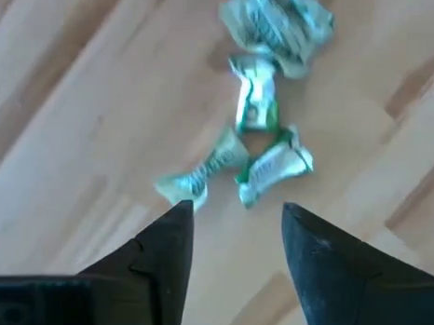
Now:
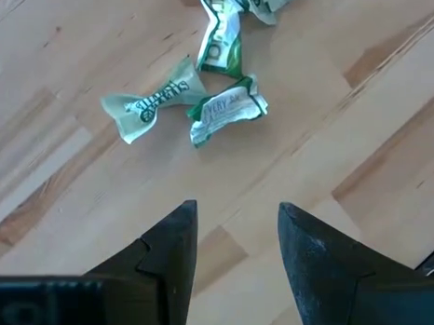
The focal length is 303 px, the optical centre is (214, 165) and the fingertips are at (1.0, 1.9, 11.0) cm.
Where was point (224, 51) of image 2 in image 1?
[262, 113]
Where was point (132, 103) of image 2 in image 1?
[182, 181]
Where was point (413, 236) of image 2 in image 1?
out of view
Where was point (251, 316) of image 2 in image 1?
out of view
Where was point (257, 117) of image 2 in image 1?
[303, 172]
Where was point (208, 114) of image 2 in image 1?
[255, 177]
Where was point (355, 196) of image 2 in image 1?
[408, 222]
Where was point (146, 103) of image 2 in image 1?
[195, 178]
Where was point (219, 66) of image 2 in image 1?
[258, 128]
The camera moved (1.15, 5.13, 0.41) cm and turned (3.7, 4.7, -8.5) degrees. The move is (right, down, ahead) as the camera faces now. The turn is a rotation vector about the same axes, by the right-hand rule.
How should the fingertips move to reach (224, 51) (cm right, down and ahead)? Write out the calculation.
In image 1: (262, 113)
Lens distortion: small
Without the rotation = (262, 113) rotated by (-3.7, -4.7, 8.5) degrees = (242, 139)
Disparity in y = 139 − 51 = 88 px
Pixels from centre = 139 − 165 = -26 px
Depth = (focal length × move down − pixels from centre × move ahead) ÷ disparity = (303 × 5.13 − (-26) × 0.41) ÷ 88 = (1554.39 − (-10.66)) ÷ 88 = 1565.05 ÷ 88 = 17.8 cm
Right of the camera = (x − centre x) × depth ÷ focal length = (224 − 214) × 17.8 ÷ 303 = 0.6 cm
Down from the camera = (y − centre y) × depth ÷ focal length = (51 − 165) × 17.8 ÷ 303 = -6.7 cm
From the fingertips = (right, down, depth) − fingertips = (0.6, -6.7, 17.8) − (1.0, 1.9, 11.0) = (-0.4, -8.6, 6.8) cm
Would the fingertips close on that exact spot? no
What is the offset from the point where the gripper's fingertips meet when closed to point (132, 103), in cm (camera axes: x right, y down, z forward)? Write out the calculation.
In image 1: (182, 181)
Lens distortion: small
Without the rotation = (182, 181) rotated by (-3.7, -4.7, 8.5) degrees = (153, 194)
Disparity in y = 194 − 103 = 91 px
Pixels from centre = 194 − 165 = 29 px
Depth = (focal length × move down − pixels from centre × move ahead) ÷ disparity = (303 × 5.13 − 29 × 0.41) ÷ 91 = (1554.39 − 11.89) ÷ 91 = 1542.5 ÷ 91 = 17.0 cm
Right of the camera = (x − centre x) × depth ÷ focal length = (132 − 214) × 17.0 ÷ 303 = -4.6 cm
Down from the camera = (y − centre y) × depth ÷ focal length = (103 − 165) × 17.0 ÷ 303 = -3.5 cm
From the fingertips = (right, down, depth) − fingertips = (-4.6, -3.5, 17.0) − (1.0, 1.9, 11.0) = (-5.6, -5.4, 6.0) cm
Would the fingertips close on that exact spot? no
